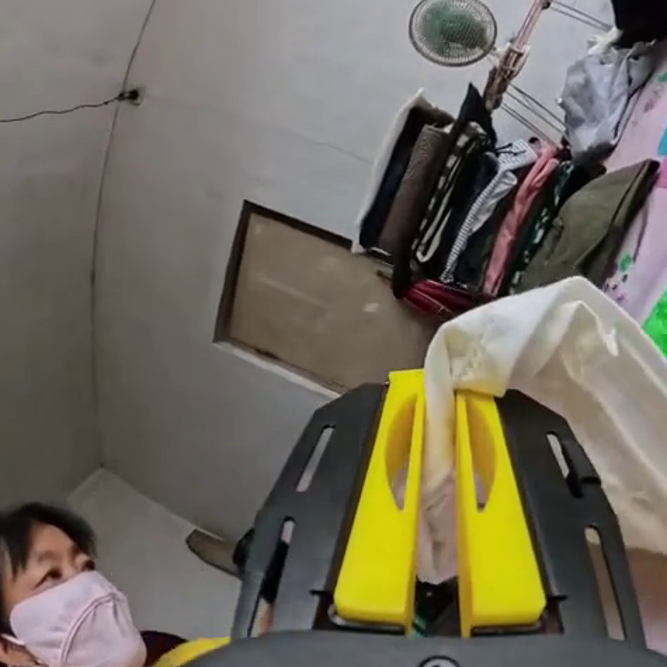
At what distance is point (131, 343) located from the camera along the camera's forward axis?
10.993 ft

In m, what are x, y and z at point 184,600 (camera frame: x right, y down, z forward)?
(-1.639, 2.573, 3.345)

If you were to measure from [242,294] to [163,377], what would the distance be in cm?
114.1

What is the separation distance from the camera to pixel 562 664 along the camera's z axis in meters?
0.034

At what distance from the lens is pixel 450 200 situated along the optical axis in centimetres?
101.1

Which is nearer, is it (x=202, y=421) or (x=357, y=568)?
(x=357, y=568)

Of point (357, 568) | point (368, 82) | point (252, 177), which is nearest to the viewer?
point (357, 568)

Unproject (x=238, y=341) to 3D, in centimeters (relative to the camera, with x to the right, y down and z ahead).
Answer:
(-74.4, 5.7, 307.7)

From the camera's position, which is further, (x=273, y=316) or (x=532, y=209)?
(x=273, y=316)

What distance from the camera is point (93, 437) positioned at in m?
3.936

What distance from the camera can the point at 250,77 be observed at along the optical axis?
224.9 centimetres

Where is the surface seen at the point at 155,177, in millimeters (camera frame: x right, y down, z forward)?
(-1341, -1132, 2714)

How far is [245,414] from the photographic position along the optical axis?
10.461 feet

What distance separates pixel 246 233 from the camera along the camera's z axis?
2699mm

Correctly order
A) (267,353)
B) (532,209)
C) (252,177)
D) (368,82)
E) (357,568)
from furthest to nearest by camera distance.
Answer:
(267,353) > (252,177) > (368,82) > (532,209) > (357,568)

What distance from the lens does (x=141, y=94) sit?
252.7 cm

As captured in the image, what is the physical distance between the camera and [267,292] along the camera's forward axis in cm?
282.1

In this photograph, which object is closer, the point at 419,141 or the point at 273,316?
the point at 419,141

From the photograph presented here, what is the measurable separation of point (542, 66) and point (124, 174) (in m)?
2.895

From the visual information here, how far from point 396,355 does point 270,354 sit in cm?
97.5

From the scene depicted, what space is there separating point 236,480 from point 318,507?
3804 mm

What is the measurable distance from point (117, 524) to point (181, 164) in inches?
141.78

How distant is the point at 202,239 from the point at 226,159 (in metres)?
0.578
